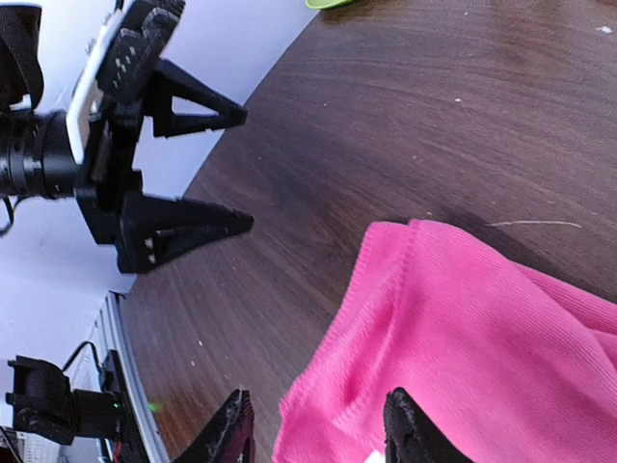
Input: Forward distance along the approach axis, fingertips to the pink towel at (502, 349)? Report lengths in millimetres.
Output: 28mm
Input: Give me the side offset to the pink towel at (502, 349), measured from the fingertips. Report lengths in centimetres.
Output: 8.2cm to the right
